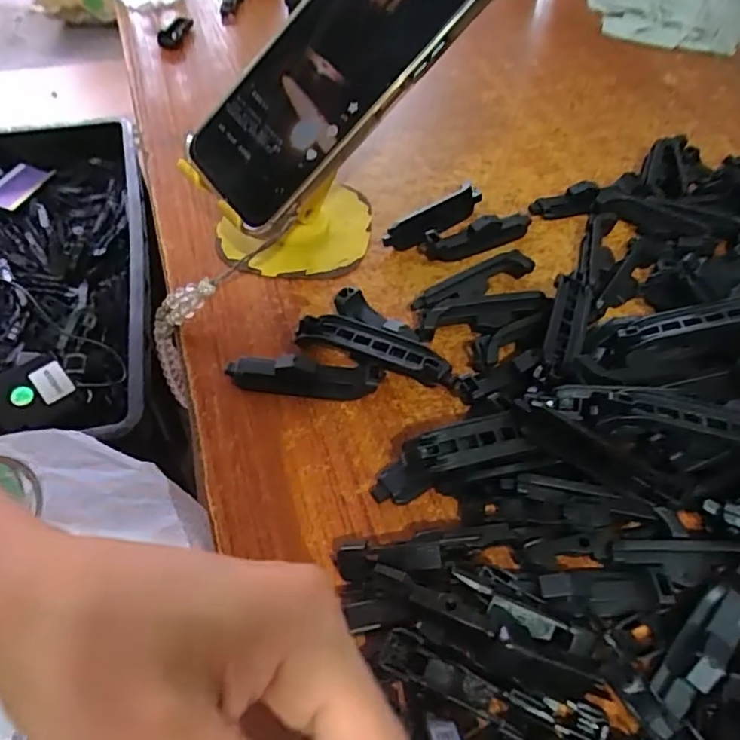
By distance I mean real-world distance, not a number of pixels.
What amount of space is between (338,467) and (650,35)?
1.793 feet

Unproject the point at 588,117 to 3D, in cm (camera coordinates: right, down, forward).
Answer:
(17.3, -19.9, 45.8)

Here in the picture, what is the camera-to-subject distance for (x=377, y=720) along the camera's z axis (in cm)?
12.7

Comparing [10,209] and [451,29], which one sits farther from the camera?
[10,209]

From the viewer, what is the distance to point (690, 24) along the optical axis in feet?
1.797

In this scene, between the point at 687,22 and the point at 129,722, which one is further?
the point at 687,22

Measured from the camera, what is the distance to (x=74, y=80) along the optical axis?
1.492m

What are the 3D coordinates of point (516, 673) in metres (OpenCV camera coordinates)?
(0.050, 0.103, 0.196)

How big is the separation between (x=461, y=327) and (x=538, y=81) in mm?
294

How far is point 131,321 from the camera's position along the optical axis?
678mm

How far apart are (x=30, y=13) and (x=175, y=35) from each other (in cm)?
158.5

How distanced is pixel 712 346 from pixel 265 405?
0.223 metres

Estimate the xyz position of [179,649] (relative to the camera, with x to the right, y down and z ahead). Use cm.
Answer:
(-3.9, 5.7, 11.8)

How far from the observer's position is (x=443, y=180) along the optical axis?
398 mm

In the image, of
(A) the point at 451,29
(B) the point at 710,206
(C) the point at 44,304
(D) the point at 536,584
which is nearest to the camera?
(D) the point at 536,584

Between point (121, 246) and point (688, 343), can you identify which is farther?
point (121, 246)

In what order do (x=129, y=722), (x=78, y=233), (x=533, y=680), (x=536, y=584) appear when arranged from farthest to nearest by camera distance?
1. (x=78, y=233)
2. (x=536, y=584)
3. (x=533, y=680)
4. (x=129, y=722)

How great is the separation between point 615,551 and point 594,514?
1.9cm

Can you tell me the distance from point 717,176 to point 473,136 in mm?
165

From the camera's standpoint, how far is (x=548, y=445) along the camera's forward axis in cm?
25.4

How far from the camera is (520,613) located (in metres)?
0.208

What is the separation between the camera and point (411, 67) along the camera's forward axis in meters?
0.264

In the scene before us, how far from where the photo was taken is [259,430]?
27.1 centimetres
